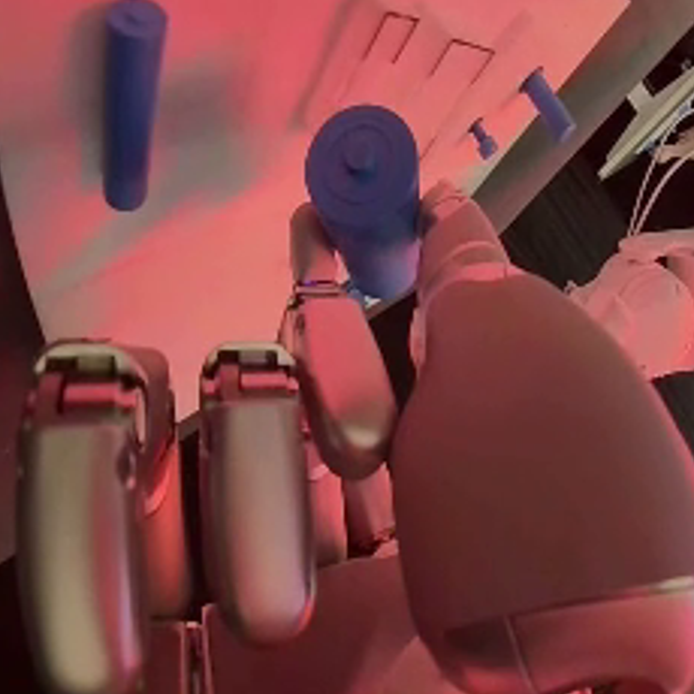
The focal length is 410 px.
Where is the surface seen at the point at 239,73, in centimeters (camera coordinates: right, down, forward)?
(-3.7, -7.0, 11.8)

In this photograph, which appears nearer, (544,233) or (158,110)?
(158,110)

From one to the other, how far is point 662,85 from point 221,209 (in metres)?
1.770

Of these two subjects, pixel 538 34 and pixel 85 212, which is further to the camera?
pixel 538 34

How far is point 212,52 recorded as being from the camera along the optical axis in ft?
0.344

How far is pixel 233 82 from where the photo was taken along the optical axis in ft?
0.391

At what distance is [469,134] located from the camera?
251 millimetres

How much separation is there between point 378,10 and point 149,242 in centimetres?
11.3

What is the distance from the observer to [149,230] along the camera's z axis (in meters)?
0.149

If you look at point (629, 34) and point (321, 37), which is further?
point (629, 34)

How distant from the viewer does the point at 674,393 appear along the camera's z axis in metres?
1.838

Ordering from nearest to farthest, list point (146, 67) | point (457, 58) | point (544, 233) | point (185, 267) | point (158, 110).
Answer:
point (146, 67) → point (158, 110) → point (457, 58) → point (185, 267) → point (544, 233)

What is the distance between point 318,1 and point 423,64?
0.169 feet

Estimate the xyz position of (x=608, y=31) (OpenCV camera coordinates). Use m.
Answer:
(0.222, -0.221, 0.260)

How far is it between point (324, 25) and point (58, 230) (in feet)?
0.343

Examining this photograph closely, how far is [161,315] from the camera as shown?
0.664 ft

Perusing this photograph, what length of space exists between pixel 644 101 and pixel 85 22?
179.7cm

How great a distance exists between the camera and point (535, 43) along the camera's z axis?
0.673 feet

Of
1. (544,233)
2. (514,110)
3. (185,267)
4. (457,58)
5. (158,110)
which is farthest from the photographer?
(544,233)

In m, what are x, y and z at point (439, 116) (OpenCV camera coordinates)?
(0.043, -0.091, 0.181)

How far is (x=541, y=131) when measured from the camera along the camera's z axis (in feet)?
1.297

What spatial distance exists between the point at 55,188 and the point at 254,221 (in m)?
0.102

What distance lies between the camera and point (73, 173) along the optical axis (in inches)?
4.11
